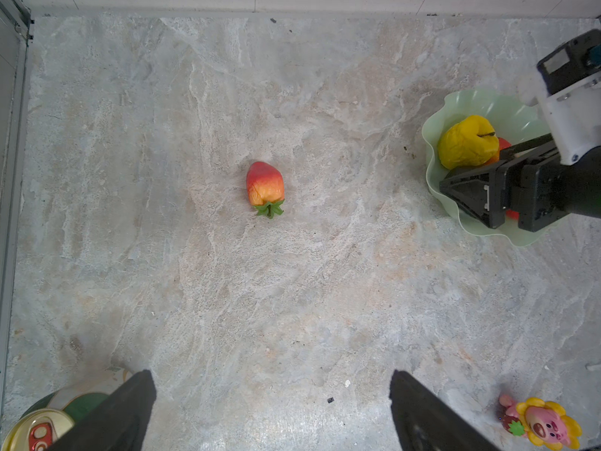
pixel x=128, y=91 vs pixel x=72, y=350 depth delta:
89 mm
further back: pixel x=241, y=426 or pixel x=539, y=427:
pixel x=539, y=427
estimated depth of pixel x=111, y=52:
368 mm
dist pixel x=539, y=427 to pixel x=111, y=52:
758 mm
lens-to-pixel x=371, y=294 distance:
369 mm
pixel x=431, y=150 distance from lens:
418 mm
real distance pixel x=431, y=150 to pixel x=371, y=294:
229 mm
